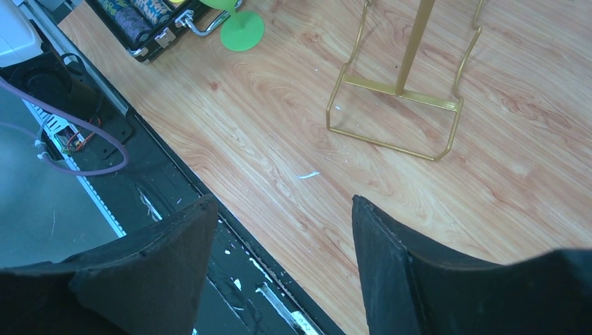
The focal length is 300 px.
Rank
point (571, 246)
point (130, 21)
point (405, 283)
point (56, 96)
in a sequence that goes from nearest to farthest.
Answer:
1. point (405, 283)
2. point (571, 246)
3. point (56, 96)
4. point (130, 21)

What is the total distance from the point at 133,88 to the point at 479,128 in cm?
52.7

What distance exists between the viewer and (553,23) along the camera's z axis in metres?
0.403

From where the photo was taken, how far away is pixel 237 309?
0.385m

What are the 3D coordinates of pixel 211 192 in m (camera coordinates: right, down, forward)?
(-0.117, 0.038, 0.430)

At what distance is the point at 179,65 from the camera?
0.491 m

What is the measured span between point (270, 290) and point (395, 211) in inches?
7.46

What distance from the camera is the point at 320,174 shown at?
409mm

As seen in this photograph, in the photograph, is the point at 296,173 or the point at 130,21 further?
the point at 130,21

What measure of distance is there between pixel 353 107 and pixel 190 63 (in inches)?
10.81

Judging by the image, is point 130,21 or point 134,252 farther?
point 130,21

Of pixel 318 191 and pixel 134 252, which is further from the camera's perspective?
pixel 318 191

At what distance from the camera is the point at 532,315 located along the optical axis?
0.038m

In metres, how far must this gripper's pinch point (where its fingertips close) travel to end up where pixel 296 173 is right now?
0.266

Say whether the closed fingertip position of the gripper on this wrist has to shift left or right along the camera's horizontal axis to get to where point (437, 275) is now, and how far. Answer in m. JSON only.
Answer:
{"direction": "right", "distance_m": 0.033}

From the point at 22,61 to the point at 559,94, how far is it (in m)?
0.662

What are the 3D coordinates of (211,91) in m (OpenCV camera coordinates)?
(-0.127, -0.116, 0.469)

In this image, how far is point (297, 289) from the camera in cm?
38.1

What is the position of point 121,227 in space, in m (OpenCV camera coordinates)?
(-0.253, 0.090, 0.439)

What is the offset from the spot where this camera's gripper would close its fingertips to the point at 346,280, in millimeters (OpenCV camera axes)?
(73, 124, 223)

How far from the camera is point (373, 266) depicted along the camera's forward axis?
0.102 m

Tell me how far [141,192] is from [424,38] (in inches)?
18.59

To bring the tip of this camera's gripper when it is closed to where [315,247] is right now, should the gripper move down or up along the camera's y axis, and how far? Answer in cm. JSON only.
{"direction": "down", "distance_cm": 8.8}

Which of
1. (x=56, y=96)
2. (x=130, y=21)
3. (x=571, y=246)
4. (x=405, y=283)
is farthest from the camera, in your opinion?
(x=130, y=21)

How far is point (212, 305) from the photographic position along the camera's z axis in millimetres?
390

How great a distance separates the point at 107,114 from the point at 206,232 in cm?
45.1

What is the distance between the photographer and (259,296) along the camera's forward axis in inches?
15.17
